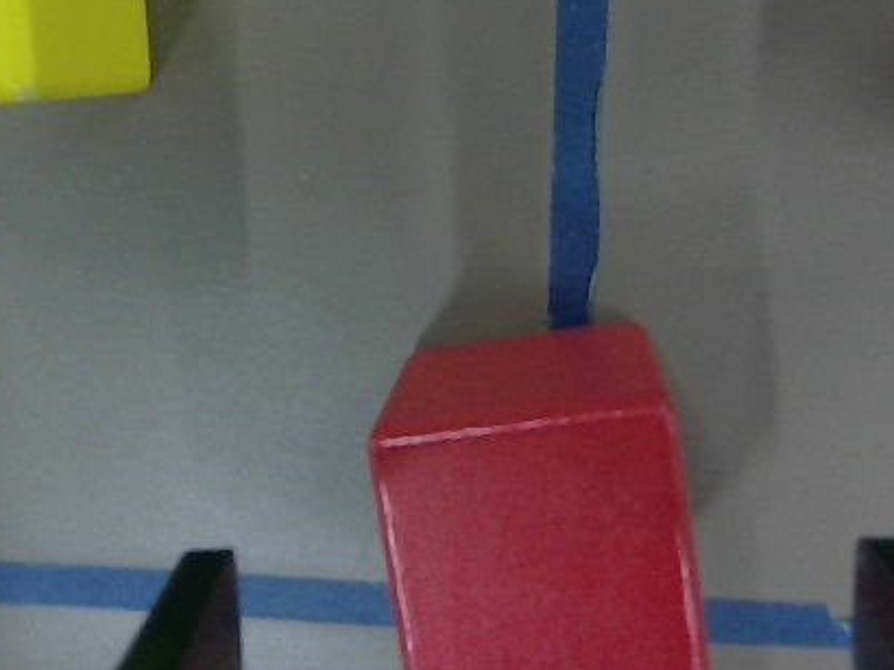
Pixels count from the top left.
[request] aligned with the red block located at (530,489) within 2.8 cm?
[reply] yes
